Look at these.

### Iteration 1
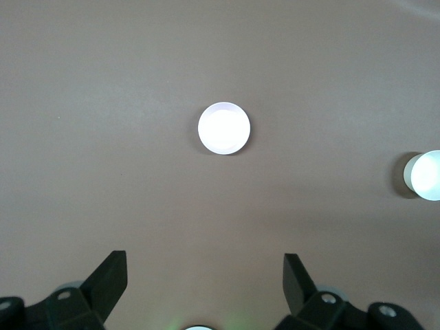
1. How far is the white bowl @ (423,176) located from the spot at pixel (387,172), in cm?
7.2
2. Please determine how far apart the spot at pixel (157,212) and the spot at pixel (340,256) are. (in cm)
48.4
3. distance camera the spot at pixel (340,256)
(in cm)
68.4
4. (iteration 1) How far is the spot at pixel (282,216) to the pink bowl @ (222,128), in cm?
26.6

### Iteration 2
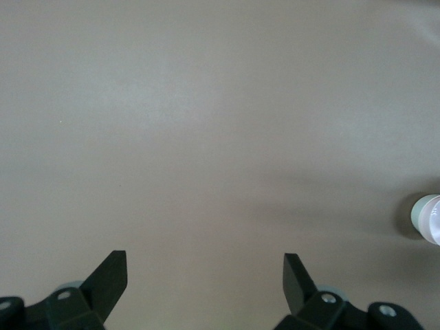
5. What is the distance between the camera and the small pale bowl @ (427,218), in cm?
58.2
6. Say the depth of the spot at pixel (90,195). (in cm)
65.5
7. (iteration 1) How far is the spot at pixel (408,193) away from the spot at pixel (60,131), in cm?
88.8
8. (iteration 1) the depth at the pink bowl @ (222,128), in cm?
65.6
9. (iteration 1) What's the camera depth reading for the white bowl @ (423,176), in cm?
61.7
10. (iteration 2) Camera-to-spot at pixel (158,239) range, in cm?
66.4
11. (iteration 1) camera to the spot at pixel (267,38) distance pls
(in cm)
63.3
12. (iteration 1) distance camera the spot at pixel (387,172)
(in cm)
66.3
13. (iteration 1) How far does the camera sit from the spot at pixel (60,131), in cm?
66.0
